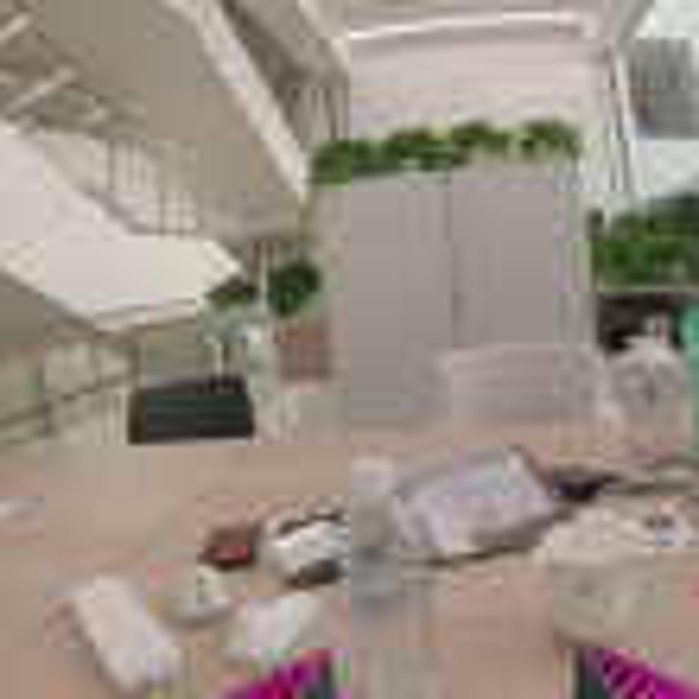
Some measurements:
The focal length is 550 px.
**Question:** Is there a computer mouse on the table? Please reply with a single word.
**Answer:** Yes

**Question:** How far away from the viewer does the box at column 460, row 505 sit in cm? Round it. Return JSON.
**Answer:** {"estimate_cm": 74}

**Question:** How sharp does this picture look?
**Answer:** Quite blurry and low-resolution

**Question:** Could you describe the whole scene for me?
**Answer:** A light wooden table holds a clear plastic bottle, a white cup, a white mouse, a power strip and various other small items. Behind it are a black chair, a white chair and a tall grey cabinet topped with leafy green plants. A staircase with railings rises on the left of the bright indoor space, and magenta gripper fingers poke in at the bottom edge.

